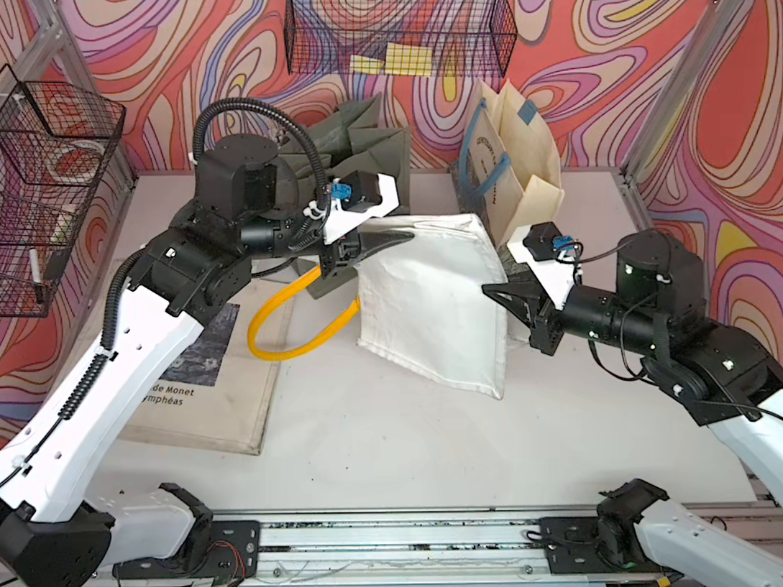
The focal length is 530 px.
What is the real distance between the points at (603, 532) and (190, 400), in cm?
62.8
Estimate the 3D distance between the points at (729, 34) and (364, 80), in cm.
67.4
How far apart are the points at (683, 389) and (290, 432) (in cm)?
59.1
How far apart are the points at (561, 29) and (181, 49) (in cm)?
73.3
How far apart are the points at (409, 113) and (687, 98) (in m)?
0.57
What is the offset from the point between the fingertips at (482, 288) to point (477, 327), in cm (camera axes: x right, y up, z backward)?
0.0, -5.4, -3.0
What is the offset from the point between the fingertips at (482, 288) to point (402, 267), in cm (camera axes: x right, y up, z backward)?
-9.5, 2.1, -5.6
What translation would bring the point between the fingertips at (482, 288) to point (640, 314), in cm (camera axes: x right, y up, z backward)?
11.4, -0.6, 15.1
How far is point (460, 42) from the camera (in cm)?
103.7
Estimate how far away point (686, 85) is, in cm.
105.1
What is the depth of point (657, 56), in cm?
104.5
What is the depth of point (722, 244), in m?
0.97
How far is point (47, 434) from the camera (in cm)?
39.4
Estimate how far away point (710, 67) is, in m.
1.00
